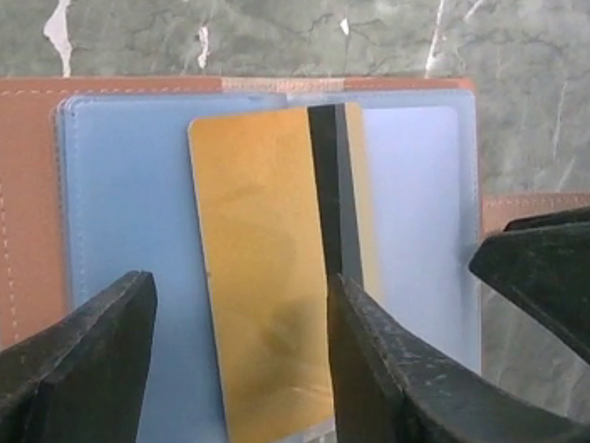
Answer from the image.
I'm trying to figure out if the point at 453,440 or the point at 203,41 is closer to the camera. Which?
The point at 453,440, by the look of it.
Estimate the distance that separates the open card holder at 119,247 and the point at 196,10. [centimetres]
Looks like 6.3 cm.
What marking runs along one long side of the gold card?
a black stripe
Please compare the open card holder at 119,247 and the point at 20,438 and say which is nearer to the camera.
Looks like the point at 20,438.
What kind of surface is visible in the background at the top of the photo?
It is a grey-green, stone-like surface with pale streaks.
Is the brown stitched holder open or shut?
It is lying open.
